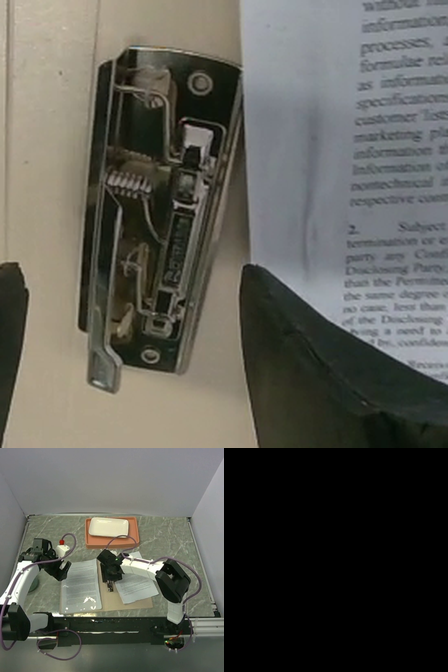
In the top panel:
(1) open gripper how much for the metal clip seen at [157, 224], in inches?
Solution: 1.4 in
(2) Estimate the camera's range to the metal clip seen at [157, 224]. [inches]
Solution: 6.6 in
